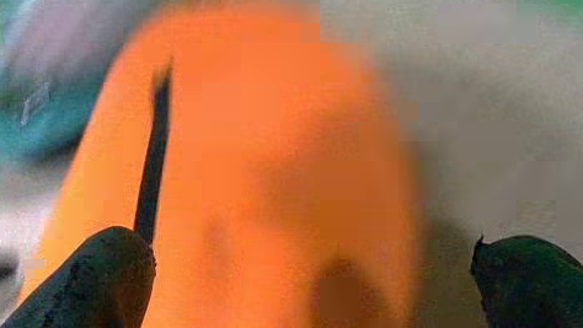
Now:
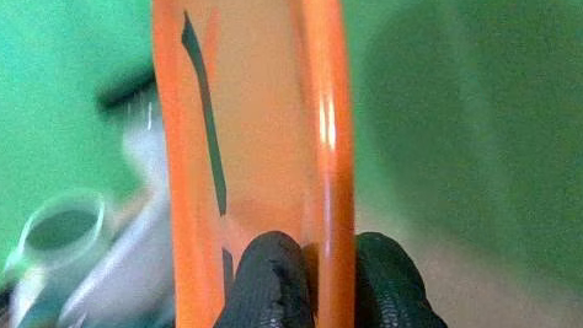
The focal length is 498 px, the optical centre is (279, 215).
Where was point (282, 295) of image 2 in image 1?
on the gripper
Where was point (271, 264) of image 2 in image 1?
on the gripper
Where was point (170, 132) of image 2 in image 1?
out of view
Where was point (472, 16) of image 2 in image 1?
out of view
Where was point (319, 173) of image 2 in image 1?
moved
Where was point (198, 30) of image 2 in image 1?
out of view
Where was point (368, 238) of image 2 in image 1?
on the gripper
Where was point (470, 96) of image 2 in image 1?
out of view
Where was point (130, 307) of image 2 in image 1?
[83, 62]
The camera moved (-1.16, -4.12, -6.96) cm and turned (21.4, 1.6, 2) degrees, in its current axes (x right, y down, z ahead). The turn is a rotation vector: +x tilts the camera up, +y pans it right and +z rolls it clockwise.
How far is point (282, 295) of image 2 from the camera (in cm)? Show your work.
Match in image 1: it moves with the camera, so can't triangulate
Estimated depth ≈ 6.7 cm
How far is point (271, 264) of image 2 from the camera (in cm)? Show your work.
Match in image 1: it moves with the camera, so can't triangulate
Estimated depth ≈ 7.4 cm
